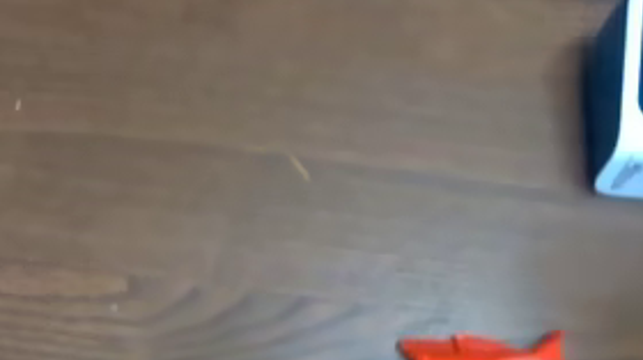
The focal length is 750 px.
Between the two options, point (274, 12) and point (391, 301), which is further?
point (274, 12)

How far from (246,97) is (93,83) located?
0.311ft

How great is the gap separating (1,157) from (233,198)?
0.138 m

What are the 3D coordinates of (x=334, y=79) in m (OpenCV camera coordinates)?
(0.010, -0.066, 0.499)

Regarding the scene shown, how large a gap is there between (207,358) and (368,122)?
0.180 metres

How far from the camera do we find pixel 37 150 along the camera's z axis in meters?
0.467

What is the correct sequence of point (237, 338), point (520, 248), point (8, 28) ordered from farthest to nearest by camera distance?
point (8, 28)
point (520, 248)
point (237, 338)

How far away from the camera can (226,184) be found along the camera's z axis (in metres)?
0.465

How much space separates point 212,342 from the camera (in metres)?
0.428

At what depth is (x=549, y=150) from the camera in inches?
19.26

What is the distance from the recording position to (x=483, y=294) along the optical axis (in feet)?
1.470

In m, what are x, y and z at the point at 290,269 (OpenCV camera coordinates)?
(-0.017, 0.054, 0.447)

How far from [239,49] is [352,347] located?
0.683 ft

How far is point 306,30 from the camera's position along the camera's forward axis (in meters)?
0.511

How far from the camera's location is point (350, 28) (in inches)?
20.26

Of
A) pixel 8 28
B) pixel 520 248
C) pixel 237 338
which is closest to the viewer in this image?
pixel 237 338

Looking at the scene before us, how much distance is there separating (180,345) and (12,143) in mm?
160

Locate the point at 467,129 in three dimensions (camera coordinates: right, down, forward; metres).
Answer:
(0.098, -0.033, 0.491)

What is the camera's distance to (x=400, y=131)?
0.487 meters

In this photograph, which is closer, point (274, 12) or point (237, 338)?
point (237, 338)

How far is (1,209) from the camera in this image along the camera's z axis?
0.451 m

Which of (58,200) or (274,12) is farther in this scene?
(274,12)

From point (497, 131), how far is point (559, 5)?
0.117 metres
